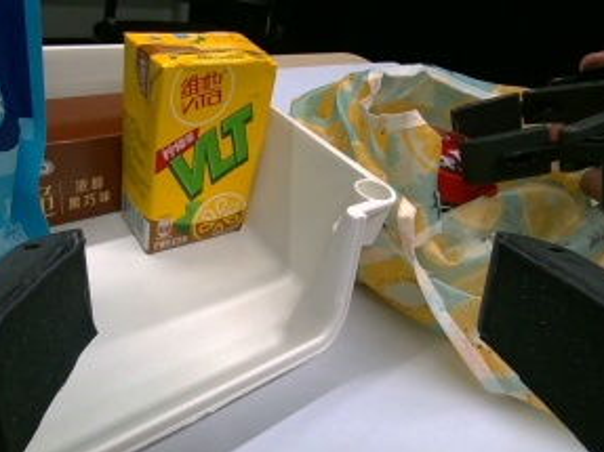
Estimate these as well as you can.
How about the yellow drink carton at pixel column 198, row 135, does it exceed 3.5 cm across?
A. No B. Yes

B. Yes

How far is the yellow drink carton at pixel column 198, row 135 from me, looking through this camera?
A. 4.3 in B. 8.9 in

B. 8.9 in

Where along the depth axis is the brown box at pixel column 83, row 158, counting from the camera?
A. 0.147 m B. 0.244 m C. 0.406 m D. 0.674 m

B. 0.244 m

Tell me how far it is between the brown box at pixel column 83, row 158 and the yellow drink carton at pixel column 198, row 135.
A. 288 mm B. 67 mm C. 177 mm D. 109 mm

B. 67 mm

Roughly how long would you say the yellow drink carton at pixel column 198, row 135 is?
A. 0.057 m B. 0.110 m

B. 0.110 m

